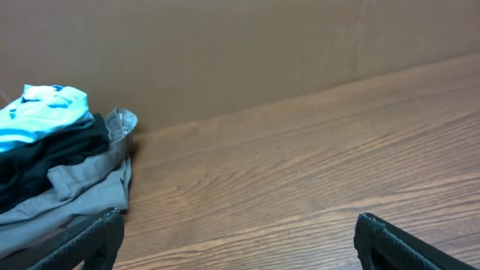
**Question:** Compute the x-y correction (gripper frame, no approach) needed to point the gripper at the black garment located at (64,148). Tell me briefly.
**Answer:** Move the gripper 26.4cm left and 10.4cm down.

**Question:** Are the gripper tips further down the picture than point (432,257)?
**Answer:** No.

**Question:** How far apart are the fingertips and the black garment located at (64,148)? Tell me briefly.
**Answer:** 37.4cm from the fingertips.

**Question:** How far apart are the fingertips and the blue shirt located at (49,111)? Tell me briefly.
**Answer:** 39.0cm from the fingertips.

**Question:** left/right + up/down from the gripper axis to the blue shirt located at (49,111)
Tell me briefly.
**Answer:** It's 28.3cm left and 5.2cm down in the gripper's frame.

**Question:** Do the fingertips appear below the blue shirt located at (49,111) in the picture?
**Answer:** Yes.

